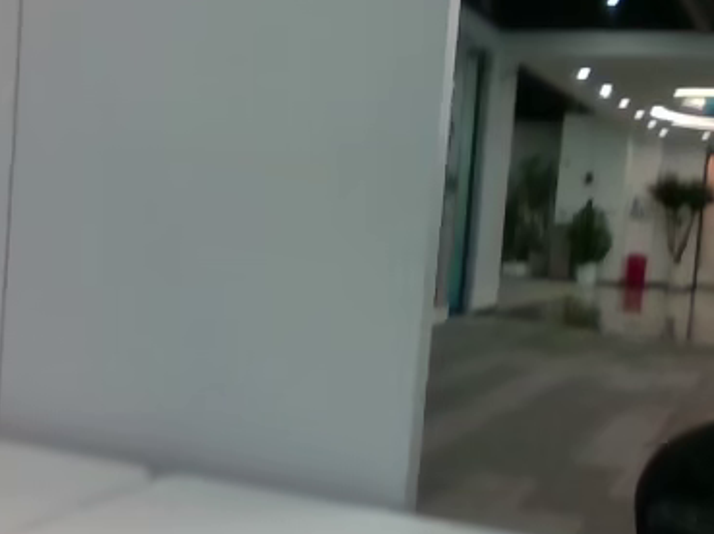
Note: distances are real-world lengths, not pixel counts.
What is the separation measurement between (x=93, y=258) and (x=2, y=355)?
0.427 feet

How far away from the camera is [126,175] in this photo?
1.01 metres

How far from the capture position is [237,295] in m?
0.98

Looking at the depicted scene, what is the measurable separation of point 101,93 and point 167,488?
34.6cm

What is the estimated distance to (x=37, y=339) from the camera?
1.05 metres

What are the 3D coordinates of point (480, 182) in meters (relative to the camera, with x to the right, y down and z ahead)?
(0.621, -0.424, 5.944)

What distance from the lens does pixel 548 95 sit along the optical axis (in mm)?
5890

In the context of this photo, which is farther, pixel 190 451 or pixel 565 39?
pixel 565 39

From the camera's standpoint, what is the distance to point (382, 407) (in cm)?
94.2

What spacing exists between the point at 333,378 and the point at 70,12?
1.298 feet

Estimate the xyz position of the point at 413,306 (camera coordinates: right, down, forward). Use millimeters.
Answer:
(44, 31, 931)

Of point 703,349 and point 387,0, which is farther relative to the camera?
point 703,349

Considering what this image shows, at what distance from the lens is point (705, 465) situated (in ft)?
3.33

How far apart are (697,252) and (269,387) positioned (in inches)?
204.85

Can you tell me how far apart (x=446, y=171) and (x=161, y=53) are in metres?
0.27

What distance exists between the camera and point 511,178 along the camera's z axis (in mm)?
5969

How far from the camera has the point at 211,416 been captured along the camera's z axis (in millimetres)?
993

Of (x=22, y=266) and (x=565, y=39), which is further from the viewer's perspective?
(x=565, y=39)

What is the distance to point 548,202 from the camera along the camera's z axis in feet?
19.46

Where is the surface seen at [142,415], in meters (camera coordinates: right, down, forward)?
(-0.186, 0.128, 1.014)
